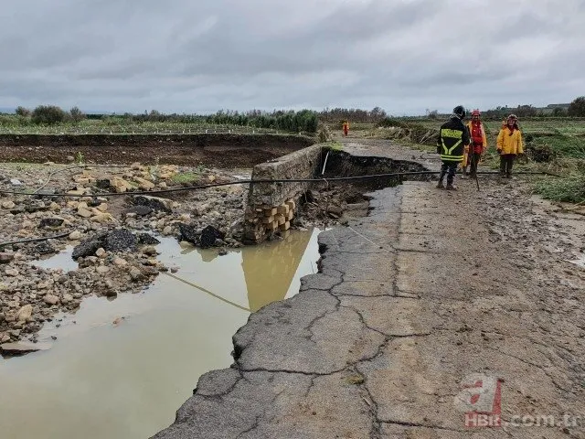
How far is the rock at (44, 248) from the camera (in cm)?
693.2
